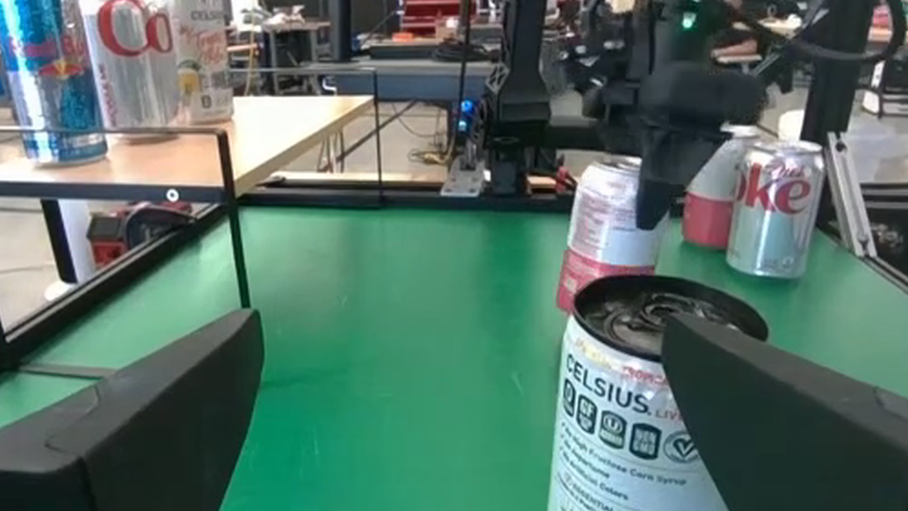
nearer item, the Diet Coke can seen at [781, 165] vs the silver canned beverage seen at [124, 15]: silver canned beverage
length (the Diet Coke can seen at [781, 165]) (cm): 12.0
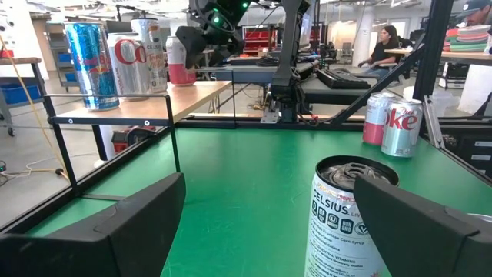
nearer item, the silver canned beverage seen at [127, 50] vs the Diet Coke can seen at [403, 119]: silver canned beverage
